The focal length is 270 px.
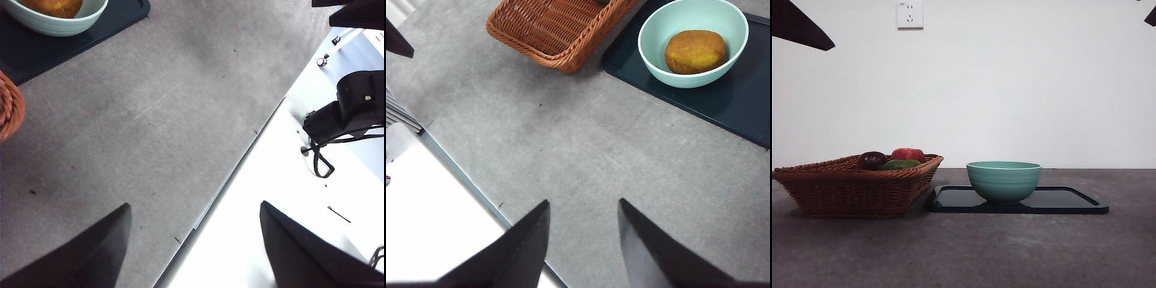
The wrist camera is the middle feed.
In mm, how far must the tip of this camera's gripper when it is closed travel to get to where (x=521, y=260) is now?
46

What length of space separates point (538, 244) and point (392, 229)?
0.413 meters

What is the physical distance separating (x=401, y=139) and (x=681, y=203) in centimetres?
46.9

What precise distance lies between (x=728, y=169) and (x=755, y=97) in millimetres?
96

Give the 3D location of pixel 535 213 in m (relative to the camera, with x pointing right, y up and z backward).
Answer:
(-0.019, -0.027, -0.106)

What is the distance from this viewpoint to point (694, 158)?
0.315 metres

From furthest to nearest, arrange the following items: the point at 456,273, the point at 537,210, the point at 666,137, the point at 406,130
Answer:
the point at 406,130 → the point at 666,137 → the point at 537,210 → the point at 456,273

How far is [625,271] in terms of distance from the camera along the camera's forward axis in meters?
0.288

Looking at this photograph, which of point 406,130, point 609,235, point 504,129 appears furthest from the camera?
point 406,130

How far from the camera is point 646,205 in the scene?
30.9cm

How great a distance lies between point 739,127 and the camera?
309 mm

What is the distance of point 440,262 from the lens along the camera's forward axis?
0.355 metres

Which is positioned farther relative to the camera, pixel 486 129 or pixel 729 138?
pixel 486 129

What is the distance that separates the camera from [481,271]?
7.0cm

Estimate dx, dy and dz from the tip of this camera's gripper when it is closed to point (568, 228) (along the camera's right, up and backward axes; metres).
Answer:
(-0.018, -0.073, -0.202)

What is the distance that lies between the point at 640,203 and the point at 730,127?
135 millimetres

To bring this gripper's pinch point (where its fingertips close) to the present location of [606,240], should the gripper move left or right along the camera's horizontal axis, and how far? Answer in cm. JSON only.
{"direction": "right", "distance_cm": 2.5}

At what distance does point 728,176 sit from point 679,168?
0.164 feet

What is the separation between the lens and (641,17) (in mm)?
425

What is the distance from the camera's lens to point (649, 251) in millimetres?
80

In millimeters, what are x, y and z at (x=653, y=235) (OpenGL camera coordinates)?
(22, -30, -87)

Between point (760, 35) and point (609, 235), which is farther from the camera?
point (760, 35)

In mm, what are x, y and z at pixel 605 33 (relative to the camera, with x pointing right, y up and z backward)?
(35, 169, -417)

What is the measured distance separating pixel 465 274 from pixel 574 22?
450mm

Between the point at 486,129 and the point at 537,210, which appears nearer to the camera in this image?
the point at 537,210

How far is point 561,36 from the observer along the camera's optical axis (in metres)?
0.449

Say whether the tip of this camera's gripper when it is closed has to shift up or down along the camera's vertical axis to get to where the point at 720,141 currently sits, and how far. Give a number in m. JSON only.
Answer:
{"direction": "up", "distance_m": 0.032}
